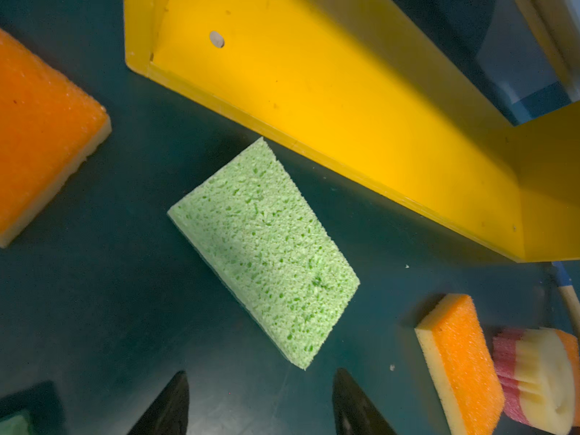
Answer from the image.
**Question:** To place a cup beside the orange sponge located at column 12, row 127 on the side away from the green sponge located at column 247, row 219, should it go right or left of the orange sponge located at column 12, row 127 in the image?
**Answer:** left

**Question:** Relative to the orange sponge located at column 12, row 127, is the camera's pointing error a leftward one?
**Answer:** no

